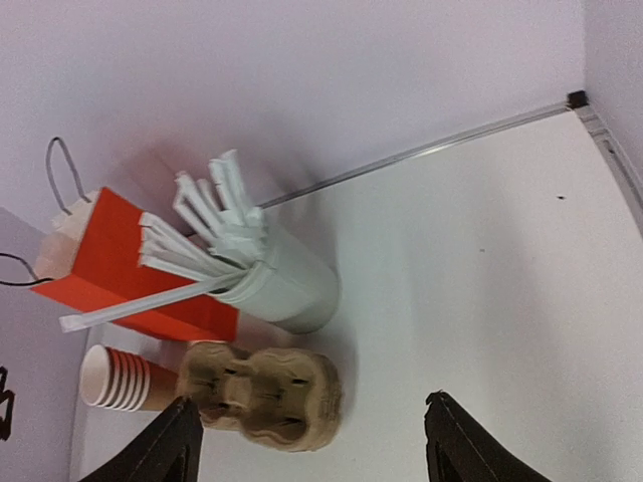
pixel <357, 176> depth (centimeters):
53.2
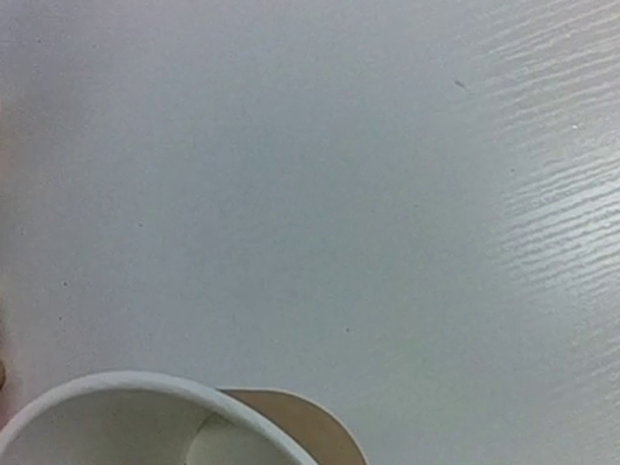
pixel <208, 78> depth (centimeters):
25.1
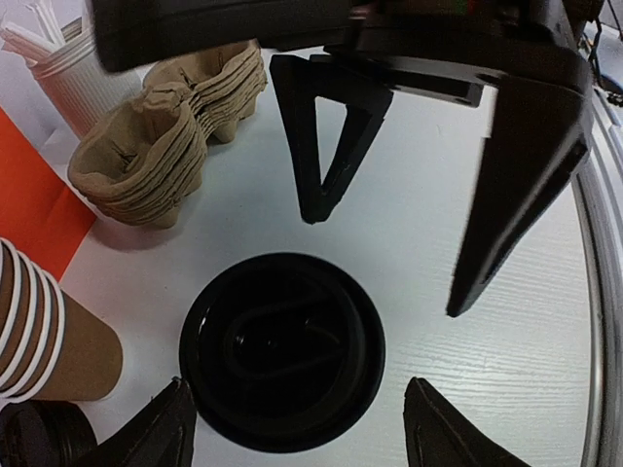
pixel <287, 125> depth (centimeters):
14.1
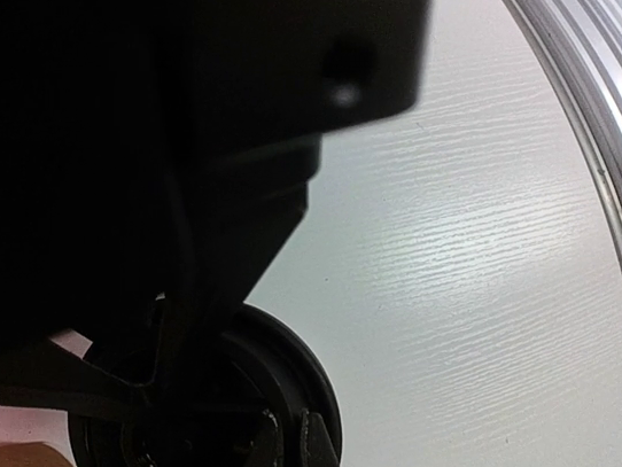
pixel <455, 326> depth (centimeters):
19.5
